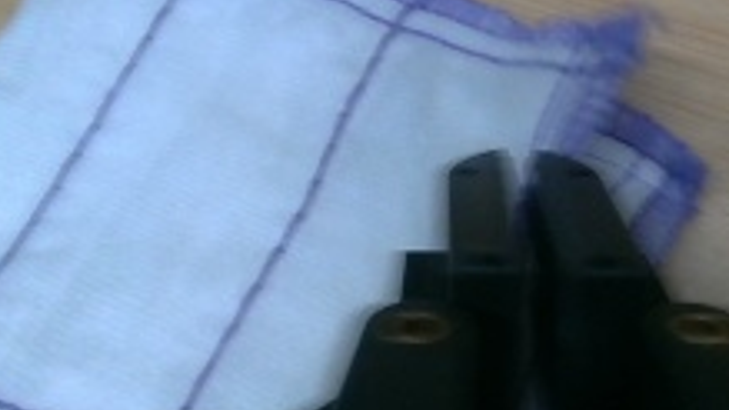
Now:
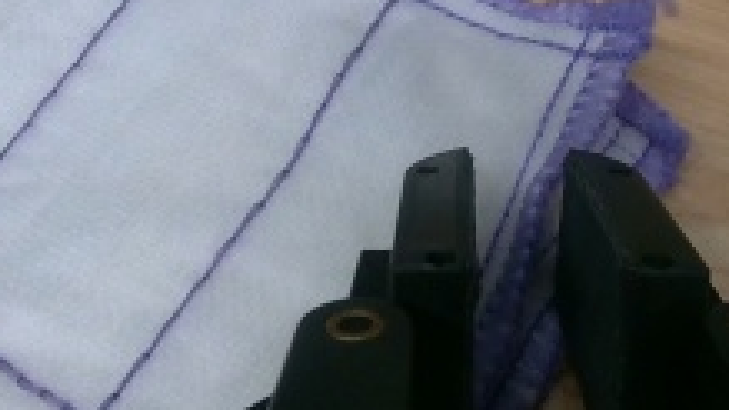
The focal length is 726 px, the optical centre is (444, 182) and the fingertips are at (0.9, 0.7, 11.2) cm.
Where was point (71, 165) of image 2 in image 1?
[99, 224]
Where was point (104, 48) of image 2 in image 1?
[120, 106]
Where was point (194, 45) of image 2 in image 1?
[204, 95]
